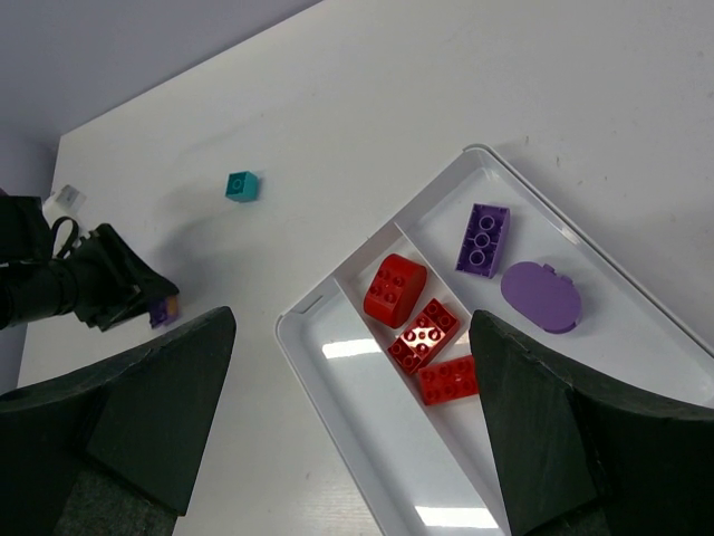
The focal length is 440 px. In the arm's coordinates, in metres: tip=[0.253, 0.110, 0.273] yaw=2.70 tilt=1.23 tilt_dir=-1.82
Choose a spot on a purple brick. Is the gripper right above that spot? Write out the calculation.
Purple brick: at (482, 239)
Where the gripper would land: (512, 370)
Offset right in the picture ≈ -0.011 m
Offset up in the picture ≈ 0.111 m
Picture right, in the arm's axes = (cos(yaw), sin(yaw)) = (cos(2.70), sin(2.70)) = (-0.904, 0.427)
Picture up, in the arm's axes = (-sin(yaw), cos(yaw)) = (-0.427, -0.904)
Move = offset right * picture right + offset up * picture up = -0.011 * (-0.904, 0.427) + 0.111 * (-0.427, -0.904) = (-0.037, -0.105) m
Target = tip + move = (0.253, 0.110) + (-0.037, -0.105) = (0.216, 0.005) m
Distance to move = sqrt((-0.037)^2 + (-0.105)^2) = 0.111 m
Lined up (within 0.02 m)? 0.111 >= 0.02, so no
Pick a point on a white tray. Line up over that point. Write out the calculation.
White tray: at (368, 447)
Where the gripper would land: (512, 370)
Offset right in the picture ≈ -0.131 m
Offset up in the picture ≈ -0.065 m
Picture right, in the arm's axes = (cos(yaw), sin(yaw)) = (cos(2.70), sin(2.70)) = (-0.904, 0.427)
Picture up, in the arm's axes = (-sin(yaw), cos(yaw)) = (-0.427, -0.904)
Move = offset right * picture right + offset up * picture up = -0.131 * (-0.904, 0.427) + (-0.065) * (-0.427, -0.904) = (0.146, 0.003) m
Target = tip + move = (0.253, 0.110) + (0.146, 0.003) = (0.399, 0.113) m
Distance to move = sqrt(0.146^2 + 0.003^2) = 0.146 m
Lined up before moving (within 0.02 m)? 0.146 >= 0.02, so no
